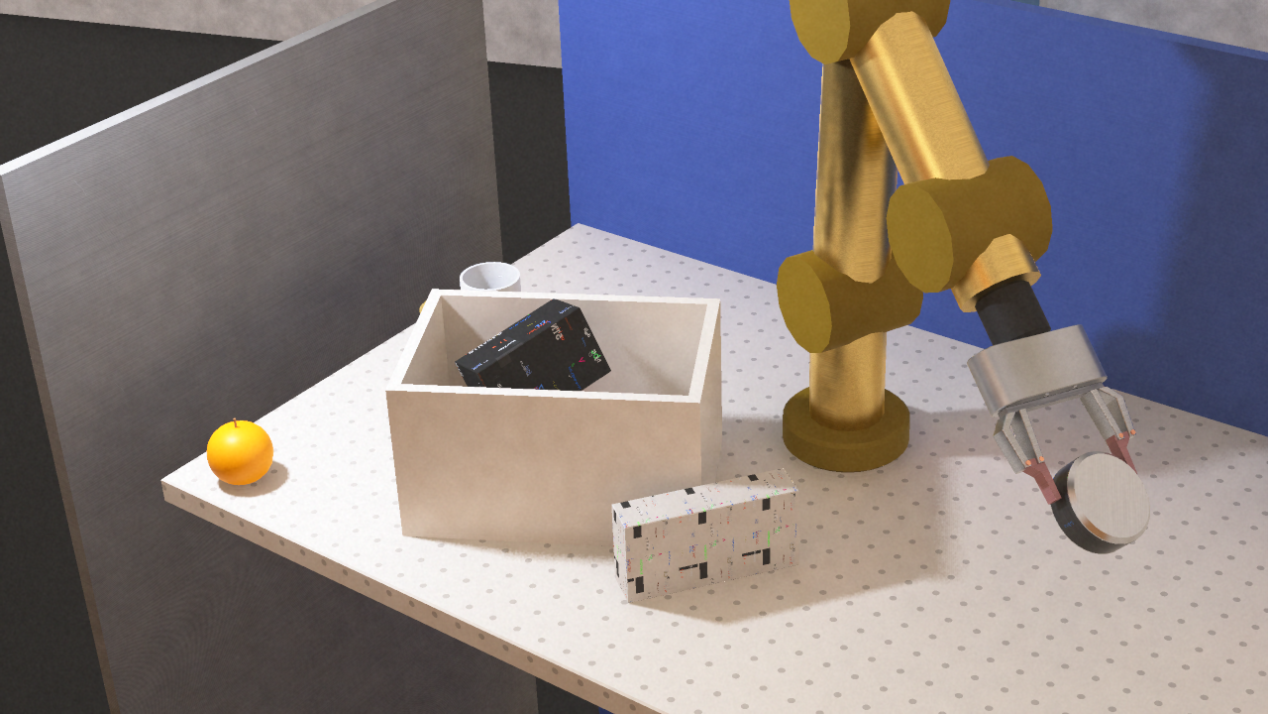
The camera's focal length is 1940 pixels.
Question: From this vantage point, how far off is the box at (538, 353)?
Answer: 1.90 metres

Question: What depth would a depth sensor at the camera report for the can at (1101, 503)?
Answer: 1.66 metres

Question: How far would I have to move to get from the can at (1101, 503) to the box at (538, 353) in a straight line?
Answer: 0.56 metres

